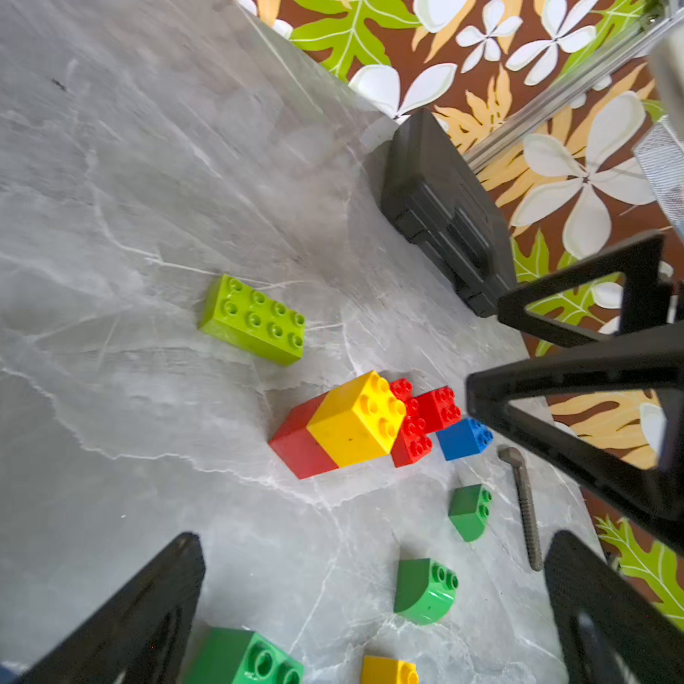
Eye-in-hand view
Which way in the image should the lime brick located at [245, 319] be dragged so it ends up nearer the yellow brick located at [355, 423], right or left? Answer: right
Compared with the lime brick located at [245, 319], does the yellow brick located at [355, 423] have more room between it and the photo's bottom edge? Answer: no
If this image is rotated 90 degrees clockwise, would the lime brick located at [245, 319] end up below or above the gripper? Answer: above
